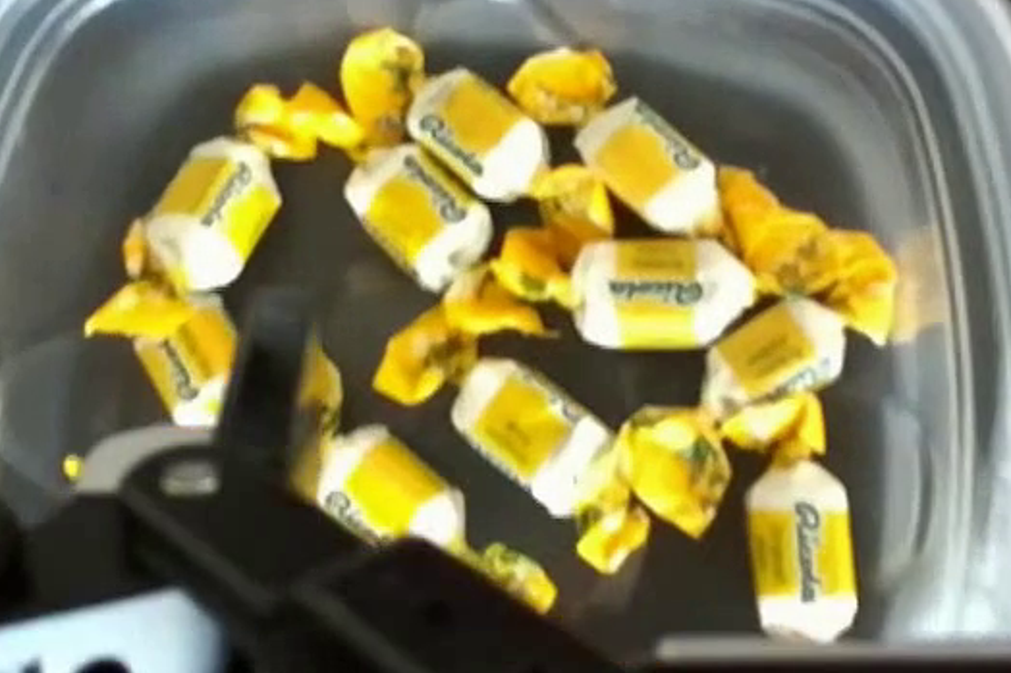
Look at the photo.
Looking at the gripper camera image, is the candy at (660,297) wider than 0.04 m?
nope
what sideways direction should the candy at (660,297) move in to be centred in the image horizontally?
left
